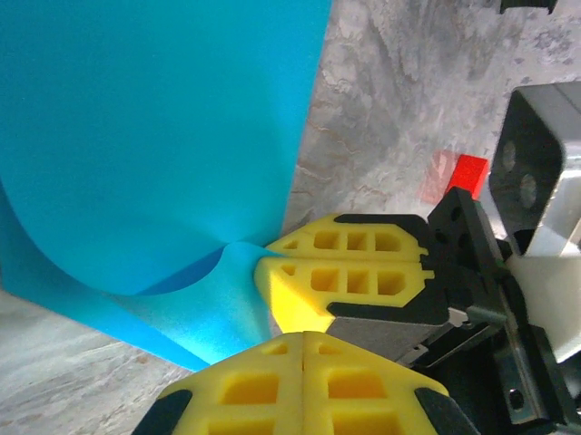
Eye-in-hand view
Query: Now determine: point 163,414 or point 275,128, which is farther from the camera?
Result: The farther one is point 275,128.
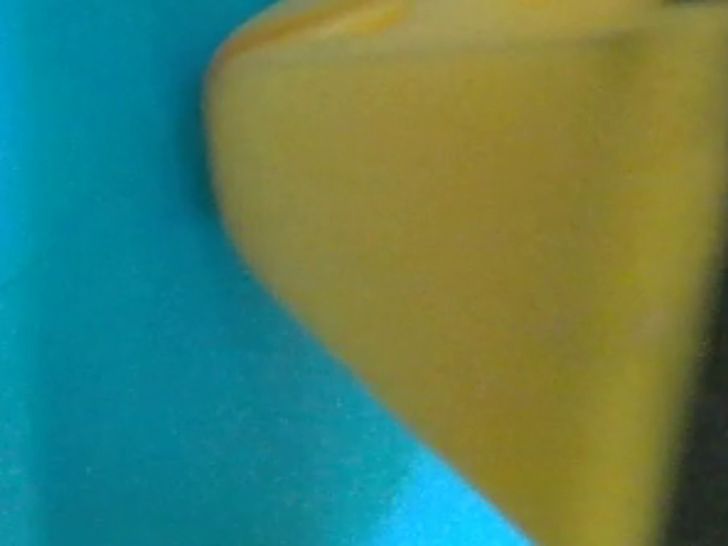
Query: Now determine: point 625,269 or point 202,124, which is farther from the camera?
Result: The farther one is point 202,124.
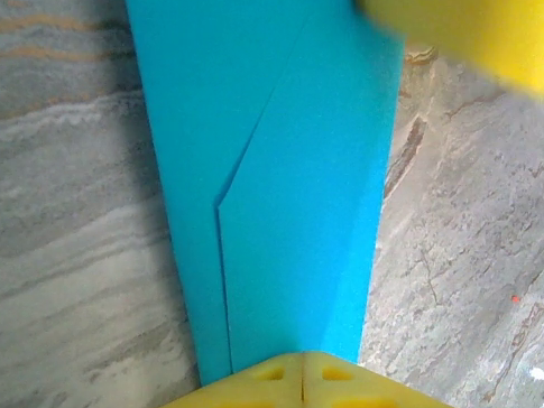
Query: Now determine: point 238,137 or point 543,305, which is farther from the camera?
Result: The farther one is point 543,305.
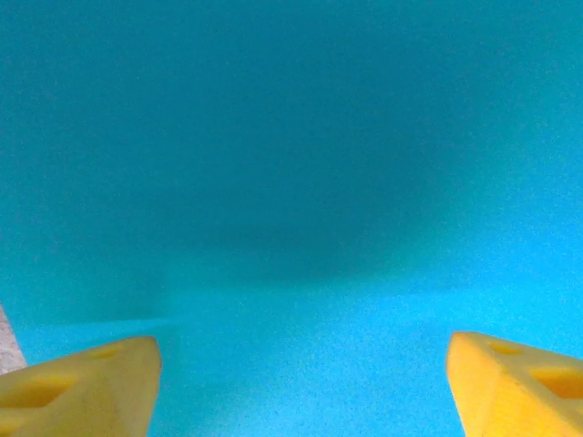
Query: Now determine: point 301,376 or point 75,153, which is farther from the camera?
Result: The farther one is point 301,376.
